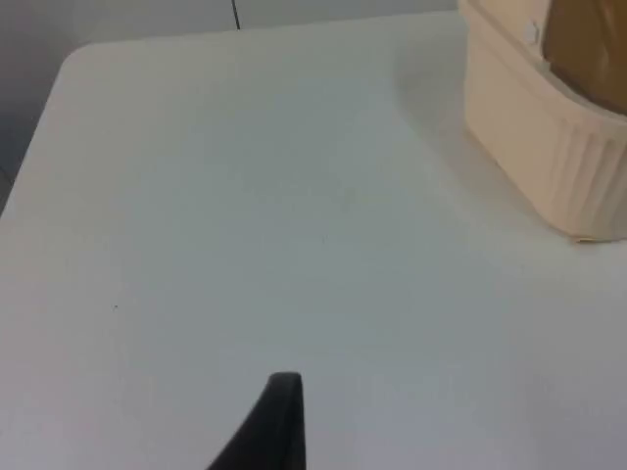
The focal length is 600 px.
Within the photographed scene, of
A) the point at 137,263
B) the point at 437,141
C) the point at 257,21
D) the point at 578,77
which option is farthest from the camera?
the point at 257,21

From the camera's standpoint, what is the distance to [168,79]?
2.243 ft

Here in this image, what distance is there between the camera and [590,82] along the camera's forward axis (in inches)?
16.33

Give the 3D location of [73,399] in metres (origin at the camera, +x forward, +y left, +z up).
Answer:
(0.418, 0.168, -0.106)

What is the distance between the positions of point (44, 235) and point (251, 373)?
24.1 centimetres

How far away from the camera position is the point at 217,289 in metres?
0.474

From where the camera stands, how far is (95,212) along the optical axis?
54.5cm

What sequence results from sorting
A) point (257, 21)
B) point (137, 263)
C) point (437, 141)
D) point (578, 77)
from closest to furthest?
point (578, 77) → point (137, 263) → point (437, 141) → point (257, 21)

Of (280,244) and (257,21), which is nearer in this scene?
(280,244)

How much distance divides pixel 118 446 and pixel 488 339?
0.858 feet

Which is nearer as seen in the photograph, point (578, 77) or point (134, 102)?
point (578, 77)

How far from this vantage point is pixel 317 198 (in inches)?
21.17

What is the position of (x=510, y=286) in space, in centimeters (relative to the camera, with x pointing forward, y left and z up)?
(46.0, -14.8, -3.1)

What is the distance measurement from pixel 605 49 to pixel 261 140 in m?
0.317

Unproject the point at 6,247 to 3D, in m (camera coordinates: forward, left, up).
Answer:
(0.522, 0.268, -0.001)

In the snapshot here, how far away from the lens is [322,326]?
17.49 inches

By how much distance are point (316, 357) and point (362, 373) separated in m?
0.035

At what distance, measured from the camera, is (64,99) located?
26.42 inches

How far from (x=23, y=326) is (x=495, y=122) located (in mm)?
421

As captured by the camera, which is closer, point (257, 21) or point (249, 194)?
point (249, 194)

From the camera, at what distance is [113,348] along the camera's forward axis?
1.459 feet

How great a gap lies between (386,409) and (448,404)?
41mm

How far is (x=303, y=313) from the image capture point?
1.486ft
